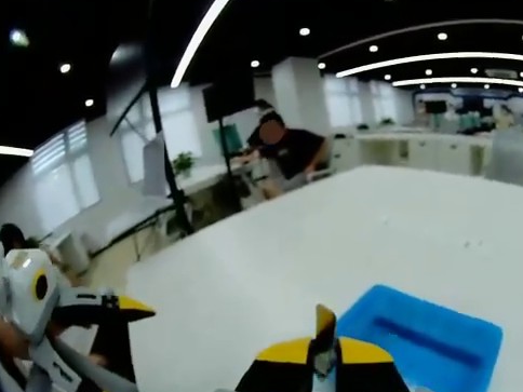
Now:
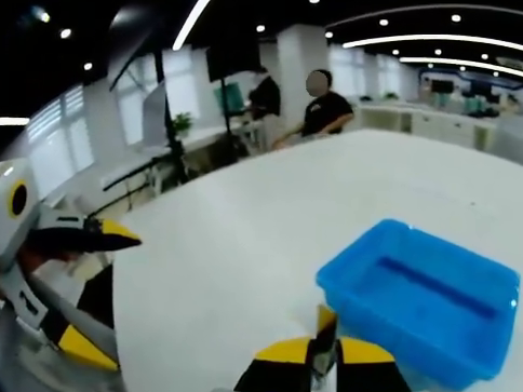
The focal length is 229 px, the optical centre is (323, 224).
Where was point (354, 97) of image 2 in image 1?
[351, 127]
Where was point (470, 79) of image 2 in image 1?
[462, 95]
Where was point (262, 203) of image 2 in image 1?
[264, 260]
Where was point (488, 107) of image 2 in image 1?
[483, 121]
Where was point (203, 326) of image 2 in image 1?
[218, 383]
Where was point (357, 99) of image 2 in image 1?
[354, 129]
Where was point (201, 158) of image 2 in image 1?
[204, 197]
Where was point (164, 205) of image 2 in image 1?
[171, 260]
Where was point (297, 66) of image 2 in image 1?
[293, 99]
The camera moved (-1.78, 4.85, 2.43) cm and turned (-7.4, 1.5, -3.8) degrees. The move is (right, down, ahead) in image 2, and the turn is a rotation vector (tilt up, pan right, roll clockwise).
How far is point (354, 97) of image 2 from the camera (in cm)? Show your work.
Same point in image 1: (351, 127)
Lens distortion: too large to triangulate
Depth by eye ≈ 469.5 cm
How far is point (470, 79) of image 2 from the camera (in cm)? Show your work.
Same point in image 1: (462, 95)
Lens distortion: too large to triangulate
Depth by eye ≈ 331.9 cm
